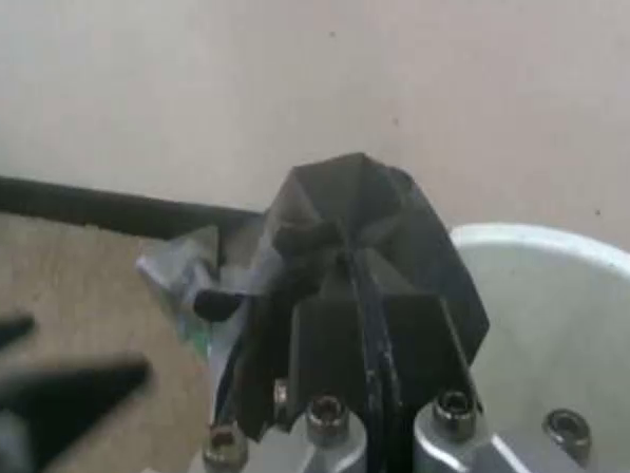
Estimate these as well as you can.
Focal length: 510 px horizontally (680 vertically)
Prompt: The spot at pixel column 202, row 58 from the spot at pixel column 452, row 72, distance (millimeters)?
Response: 251 mm

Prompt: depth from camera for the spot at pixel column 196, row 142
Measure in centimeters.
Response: 60.5 cm

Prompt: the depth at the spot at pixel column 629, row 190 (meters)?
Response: 0.487 m

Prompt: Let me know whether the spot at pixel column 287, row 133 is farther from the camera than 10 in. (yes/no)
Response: yes

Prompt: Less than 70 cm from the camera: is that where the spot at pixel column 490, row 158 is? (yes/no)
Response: yes

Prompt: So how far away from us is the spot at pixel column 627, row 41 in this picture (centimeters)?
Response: 41.3 cm

